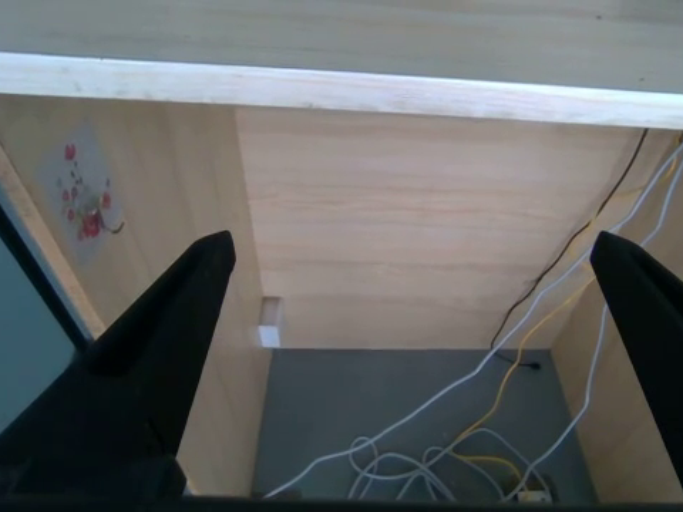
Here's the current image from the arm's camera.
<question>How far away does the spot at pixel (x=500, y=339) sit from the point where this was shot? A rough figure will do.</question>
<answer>Somewhere near 123 centimetres.</answer>
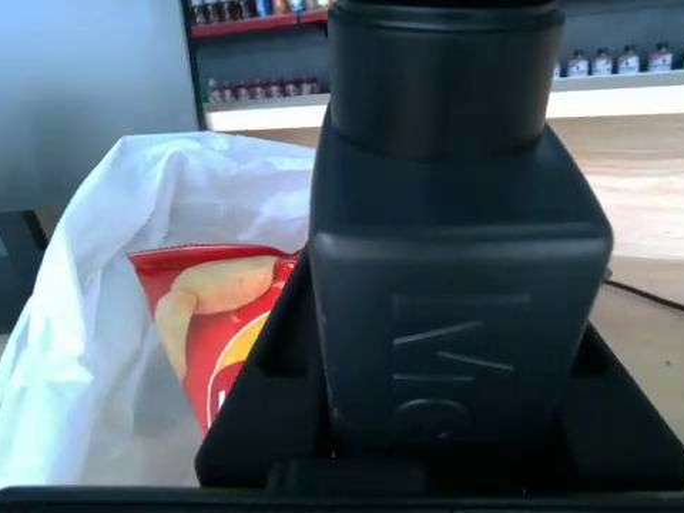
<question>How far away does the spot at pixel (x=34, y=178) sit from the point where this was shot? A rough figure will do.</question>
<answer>Somewhere near 48 centimetres.</answer>
